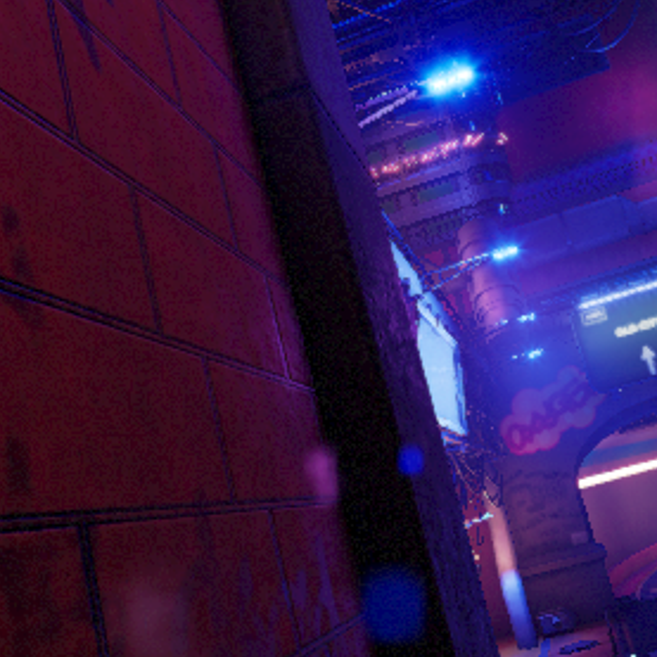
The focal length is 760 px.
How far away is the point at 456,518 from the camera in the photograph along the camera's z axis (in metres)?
4.13

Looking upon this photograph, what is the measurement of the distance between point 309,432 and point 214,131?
131 cm

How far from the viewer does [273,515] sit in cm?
260

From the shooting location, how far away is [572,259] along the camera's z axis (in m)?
49.4

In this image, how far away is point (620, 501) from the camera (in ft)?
205

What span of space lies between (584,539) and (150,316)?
46408mm

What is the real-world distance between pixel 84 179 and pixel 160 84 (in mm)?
871

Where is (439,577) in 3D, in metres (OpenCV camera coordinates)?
(0.51, 1.12, 3.28)

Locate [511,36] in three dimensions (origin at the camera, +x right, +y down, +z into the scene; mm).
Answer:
(15178, -23554, 62063)

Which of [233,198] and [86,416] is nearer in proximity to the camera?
[86,416]

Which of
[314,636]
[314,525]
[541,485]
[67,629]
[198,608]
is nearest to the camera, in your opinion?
[67,629]

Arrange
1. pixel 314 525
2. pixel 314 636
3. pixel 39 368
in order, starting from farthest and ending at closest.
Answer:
pixel 314 525 → pixel 314 636 → pixel 39 368

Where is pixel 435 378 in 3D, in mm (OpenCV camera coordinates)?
(3065, 1446, 20934)

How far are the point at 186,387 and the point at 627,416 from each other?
4899cm

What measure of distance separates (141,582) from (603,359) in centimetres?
4656

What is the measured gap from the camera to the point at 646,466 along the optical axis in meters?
68.3

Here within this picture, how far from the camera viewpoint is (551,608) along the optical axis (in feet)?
142

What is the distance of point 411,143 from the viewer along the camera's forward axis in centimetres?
6375

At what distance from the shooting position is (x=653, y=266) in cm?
4841

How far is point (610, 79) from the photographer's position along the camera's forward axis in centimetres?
5960

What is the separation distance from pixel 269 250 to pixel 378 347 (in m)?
0.66

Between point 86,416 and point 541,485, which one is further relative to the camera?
point 541,485

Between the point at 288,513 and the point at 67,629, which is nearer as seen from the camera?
the point at 67,629
